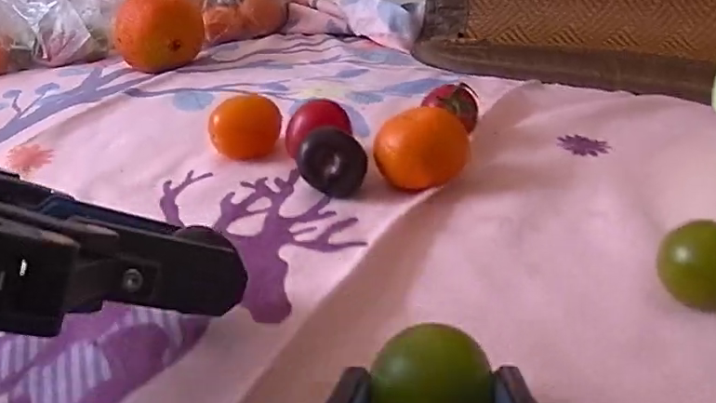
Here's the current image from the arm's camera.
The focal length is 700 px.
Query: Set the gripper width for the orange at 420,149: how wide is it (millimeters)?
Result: About 38 millimeters, judging by the image.
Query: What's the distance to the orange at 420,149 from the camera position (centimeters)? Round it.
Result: The camera is 27 centimeters from the orange at 420,149.
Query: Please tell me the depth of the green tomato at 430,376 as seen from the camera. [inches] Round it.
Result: Depth: 5 inches.
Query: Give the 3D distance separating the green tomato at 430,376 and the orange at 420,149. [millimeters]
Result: It's about 146 millimeters.
